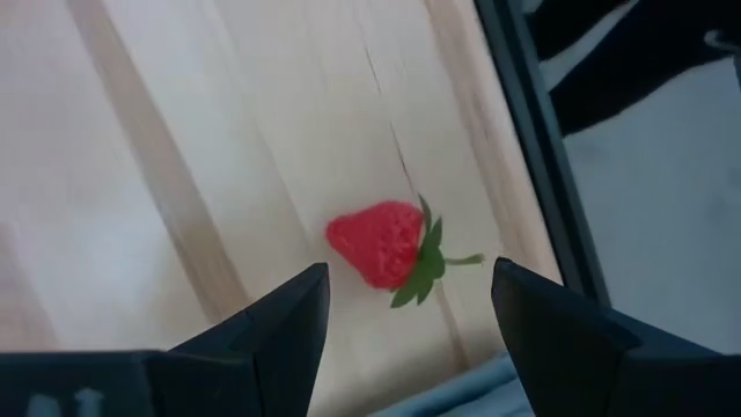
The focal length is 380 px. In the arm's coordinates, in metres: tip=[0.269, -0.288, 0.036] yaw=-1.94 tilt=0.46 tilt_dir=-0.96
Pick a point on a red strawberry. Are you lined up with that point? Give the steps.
Red strawberry: at (372, 235)
Going straight down, the gripper lands at: (383, 267)
Gap right in the image ≈ -0.003 m
Gap up in the image ≈ 0.012 m
Image right, in the arm's axes = (cos(yaw), sin(yaw)) = (cos(-1.94), sin(-1.94)) = (-0.361, -0.933)
Image up, in the arm's axes = (-sin(yaw), cos(yaw)) = (0.933, -0.361)
Move = gap right · image right + gap up · image up = -0.003 · (-0.361, -0.933) + 0.012 · (0.933, -0.361) = (0.012, -0.002) m
Target = tip + move = (0.269, -0.288) + (0.012, -0.002) = (0.281, -0.290) m
Length of the move = √(0.012² + (-0.002)²) = 0.012 m
Lined up (within 0.02 m)? 0.012 < 0.02, so yes
